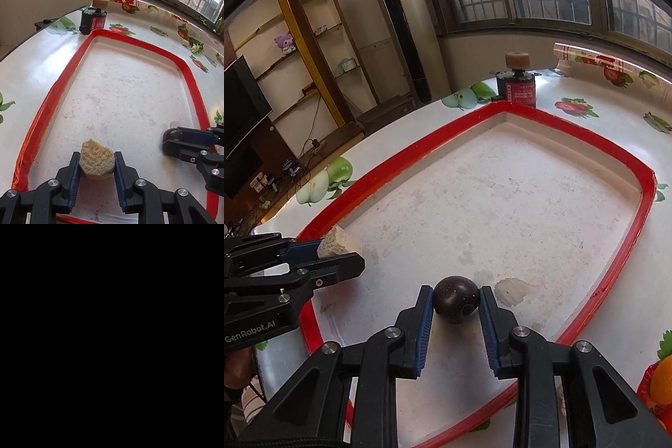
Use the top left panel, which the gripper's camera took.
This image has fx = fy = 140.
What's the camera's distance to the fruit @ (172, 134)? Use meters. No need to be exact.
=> roughly 0.15 m
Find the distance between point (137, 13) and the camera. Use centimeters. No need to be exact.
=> roughly 48 cm
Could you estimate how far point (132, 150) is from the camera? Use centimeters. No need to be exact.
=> roughly 15 cm
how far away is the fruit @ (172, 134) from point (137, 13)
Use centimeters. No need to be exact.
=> roughly 56 cm
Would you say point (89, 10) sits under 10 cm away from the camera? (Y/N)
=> N
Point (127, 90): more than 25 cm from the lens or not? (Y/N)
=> N
